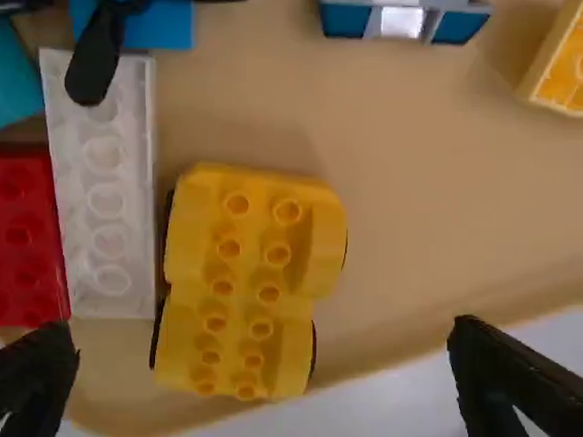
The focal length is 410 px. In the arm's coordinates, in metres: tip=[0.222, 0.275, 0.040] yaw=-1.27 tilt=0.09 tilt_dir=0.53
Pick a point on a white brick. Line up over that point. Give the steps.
White brick: pixel (106, 190)
Spot straight below the gripper: (266, 246)
Gap right in the picture ≈ -0.054 m
Gap up in the picture ≈ 0.018 m
Picture right, in the arm's axes = (cos(yaw), sin(yaw)) = (cos(-1.27), sin(-1.27)) = (0.296, -0.955)
Picture up, in the arm's axes = (-sin(yaw), cos(yaw)) = (0.955, 0.296)
Move = gap right × picture right + gap up × picture up = -0.054 × (0.296, -0.955) + 0.018 × (0.955, 0.296) = (0.001, 0.057) m
Goal = tip + move = (0.222, 0.275) + (0.001, 0.057) = (0.223, 0.332) m
Distance to move = √(0.001² + 0.057²) = 0.057 m
Lined up to begin with (within 0.02 m)? 0.057 ≥ 0.02, so no
